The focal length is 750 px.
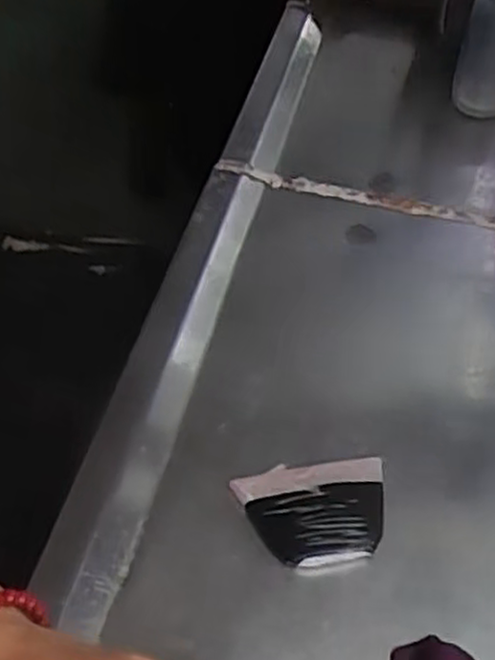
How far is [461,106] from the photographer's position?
2.294 ft

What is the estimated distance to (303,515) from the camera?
40.1cm

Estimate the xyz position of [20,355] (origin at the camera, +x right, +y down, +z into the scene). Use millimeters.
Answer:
(-310, 38, 1052)

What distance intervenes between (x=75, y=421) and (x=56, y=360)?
0.086 metres

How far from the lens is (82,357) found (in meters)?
1.022

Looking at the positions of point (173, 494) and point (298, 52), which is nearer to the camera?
point (173, 494)

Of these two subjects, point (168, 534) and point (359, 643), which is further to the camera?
point (168, 534)

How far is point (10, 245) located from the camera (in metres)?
1.161

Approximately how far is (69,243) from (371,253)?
69.2 cm

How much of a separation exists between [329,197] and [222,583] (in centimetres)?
33.7

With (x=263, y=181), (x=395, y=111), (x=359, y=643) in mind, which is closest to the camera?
(x=359, y=643)

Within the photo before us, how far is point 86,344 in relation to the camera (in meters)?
1.021

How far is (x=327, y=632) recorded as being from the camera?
36.0 cm

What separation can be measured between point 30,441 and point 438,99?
0.697 m

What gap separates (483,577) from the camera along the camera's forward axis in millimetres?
679

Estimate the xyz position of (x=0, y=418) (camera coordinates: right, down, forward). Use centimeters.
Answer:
(-34.3, 12.4, 106.0)

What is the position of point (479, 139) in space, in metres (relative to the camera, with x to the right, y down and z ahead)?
(0.214, -0.174, 0.698)

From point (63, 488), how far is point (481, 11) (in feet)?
2.587

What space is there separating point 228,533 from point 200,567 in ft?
0.083

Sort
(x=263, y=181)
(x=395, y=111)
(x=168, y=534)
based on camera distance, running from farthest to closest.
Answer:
(x=395, y=111) > (x=263, y=181) > (x=168, y=534)

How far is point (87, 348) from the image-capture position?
1.019 m

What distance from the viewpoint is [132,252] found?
1136 millimetres

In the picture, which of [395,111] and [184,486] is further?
[395,111]
